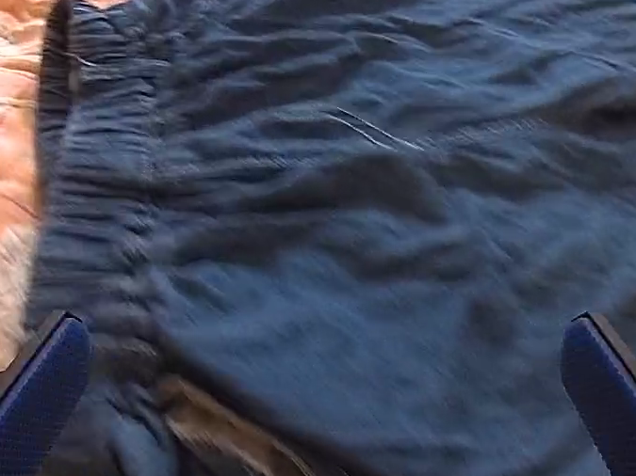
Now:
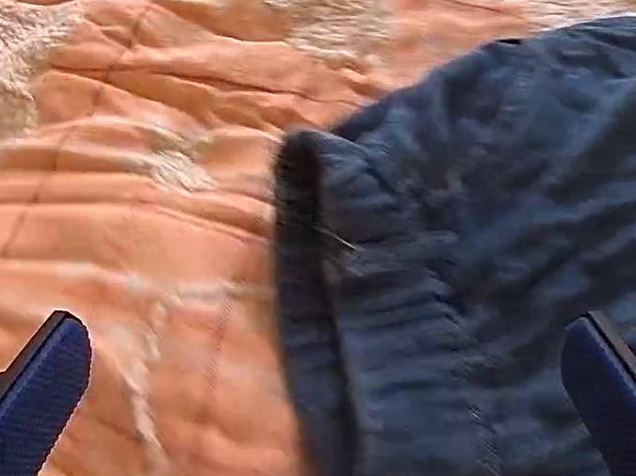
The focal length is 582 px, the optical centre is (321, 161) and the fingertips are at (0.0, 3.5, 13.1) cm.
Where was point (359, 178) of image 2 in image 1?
[96, 22]
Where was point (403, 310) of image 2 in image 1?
[115, 99]
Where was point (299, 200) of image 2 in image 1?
[57, 39]
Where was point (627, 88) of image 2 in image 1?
out of view
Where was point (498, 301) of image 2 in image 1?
[180, 89]
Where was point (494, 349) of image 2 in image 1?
[168, 113]
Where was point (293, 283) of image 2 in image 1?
[48, 90]
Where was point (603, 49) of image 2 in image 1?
out of view
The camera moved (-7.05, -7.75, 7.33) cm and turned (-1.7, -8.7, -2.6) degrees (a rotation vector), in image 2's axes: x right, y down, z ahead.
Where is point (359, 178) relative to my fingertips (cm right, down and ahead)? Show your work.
In image 1: (96, 22)
Lens distortion: too large to triangulate
Estimated depth ≈ 17.9 cm
Right of the camera = (x − centre x) × depth / focal length = (359 − 321) × 17.9 / 582 = 1.2 cm
Down from the camera = (y − centre y) × depth / focal length = (178 − 161) × 17.9 / 582 = 0.5 cm
Offset = (right, down, depth) − fingertips = (1.2, 0.5, 17.9) − (0.0, 3.5, 13.1) = (1.2, -3.0, 4.8) cm
If I closed now, would that point be between the fingertips? no
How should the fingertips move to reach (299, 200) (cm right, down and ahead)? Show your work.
In image 1: (57, 39)
Lens distortion: too large to triangulate
Estimated depth ≈ 17.5 cm
Right of the camera = (x − centre x) × depth / focal length = (299 − 321) × 17.5 / 582 = -0.7 cm
Down from the camera = (y − centre y) × depth / focal length = (200 − 161) × 17.5 / 582 = 1.2 cm
Offset = (right, down, depth) − fingertips = (-0.7, 1.2, 17.5) − (0.0, 3.5, 13.1) = (-0.7, -2.3, 4.4) cm
If I closed now, would that point be between the fingertips? no
